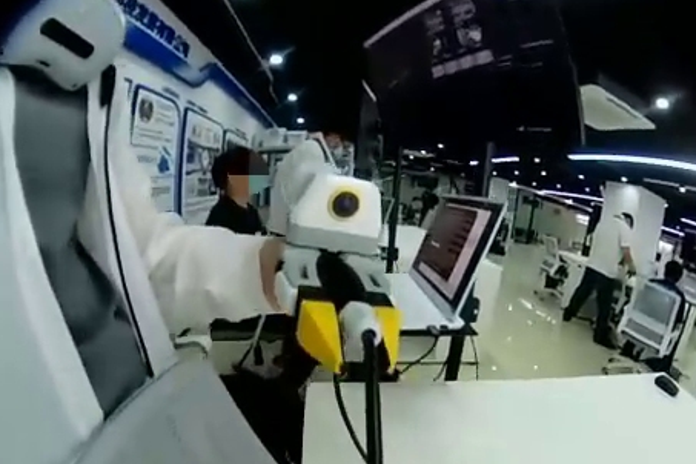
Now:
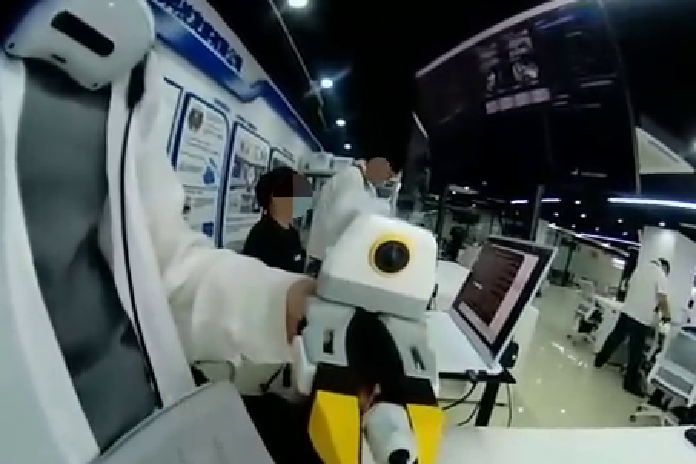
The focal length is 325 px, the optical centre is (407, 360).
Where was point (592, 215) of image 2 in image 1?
[552, 173]
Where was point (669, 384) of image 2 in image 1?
[639, 336]
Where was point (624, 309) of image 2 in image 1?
[589, 263]
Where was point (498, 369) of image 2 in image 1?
[459, 323]
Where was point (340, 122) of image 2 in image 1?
[291, 96]
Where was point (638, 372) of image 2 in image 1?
[607, 325]
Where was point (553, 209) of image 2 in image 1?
[513, 168]
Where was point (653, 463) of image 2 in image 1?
[624, 408]
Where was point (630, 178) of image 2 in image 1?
[576, 133]
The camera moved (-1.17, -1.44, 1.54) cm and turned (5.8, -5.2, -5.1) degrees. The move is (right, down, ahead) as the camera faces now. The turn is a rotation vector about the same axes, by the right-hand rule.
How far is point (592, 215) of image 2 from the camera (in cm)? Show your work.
In image 1: (552, 173)
Lens distortion: too large to triangulate
Depth ≈ 483.2 cm
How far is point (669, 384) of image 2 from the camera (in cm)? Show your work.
In image 1: (639, 336)
Lens distortion: too large to triangulate
Depth ≈ 205.3 cm
